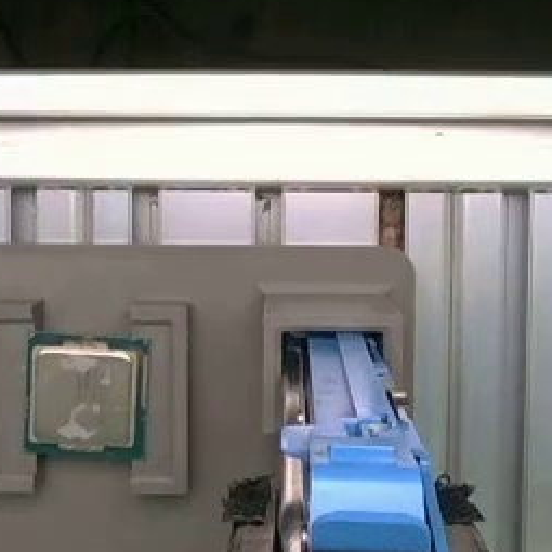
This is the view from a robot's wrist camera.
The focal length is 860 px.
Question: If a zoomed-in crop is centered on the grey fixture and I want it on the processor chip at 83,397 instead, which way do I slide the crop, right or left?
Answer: left

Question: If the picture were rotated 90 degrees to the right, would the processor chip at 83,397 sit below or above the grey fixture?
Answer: above

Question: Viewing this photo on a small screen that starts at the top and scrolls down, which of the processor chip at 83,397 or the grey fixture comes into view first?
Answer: the grey fixture

